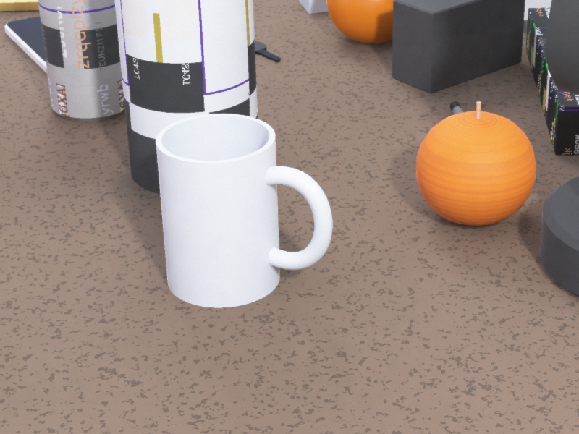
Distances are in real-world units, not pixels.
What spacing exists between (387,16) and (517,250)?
0.339m

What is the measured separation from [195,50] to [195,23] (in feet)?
0.057

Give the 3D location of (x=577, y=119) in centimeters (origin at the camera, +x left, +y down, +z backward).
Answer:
(-19.4, -6.6, -84.8)

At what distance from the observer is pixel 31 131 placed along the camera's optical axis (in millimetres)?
921

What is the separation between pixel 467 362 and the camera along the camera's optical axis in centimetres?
64.7

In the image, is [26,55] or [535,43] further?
[26,55]

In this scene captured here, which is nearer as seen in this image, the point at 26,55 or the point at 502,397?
the point at 502,397

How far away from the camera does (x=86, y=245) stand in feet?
2.514

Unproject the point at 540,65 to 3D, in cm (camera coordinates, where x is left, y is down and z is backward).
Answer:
(-18.9, -11.4, -94.5)

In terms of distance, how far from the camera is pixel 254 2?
1171 mm

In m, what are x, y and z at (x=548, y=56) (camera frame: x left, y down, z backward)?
(-0.138, -0.085, -0.667)

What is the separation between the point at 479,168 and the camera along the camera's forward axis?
0.734m

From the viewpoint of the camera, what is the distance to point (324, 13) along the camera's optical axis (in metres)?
1.139

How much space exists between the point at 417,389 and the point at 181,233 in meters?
0.156

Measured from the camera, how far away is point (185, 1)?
29.84 inches

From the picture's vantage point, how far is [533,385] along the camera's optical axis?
0.627 m

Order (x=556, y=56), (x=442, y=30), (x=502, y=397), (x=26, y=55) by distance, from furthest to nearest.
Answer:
1. (x=26, y=55)
2. (x=442, y=30)
3. (x=556, y=56)
4. (x=502, y=397)

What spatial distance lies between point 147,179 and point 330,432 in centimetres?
28.5

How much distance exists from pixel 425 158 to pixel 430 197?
0.024 meters

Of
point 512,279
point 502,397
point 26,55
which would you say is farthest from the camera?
point 26,55

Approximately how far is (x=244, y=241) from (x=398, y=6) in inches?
13.60

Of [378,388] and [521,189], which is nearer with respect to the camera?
[378,388]

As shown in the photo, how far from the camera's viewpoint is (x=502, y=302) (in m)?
0.696
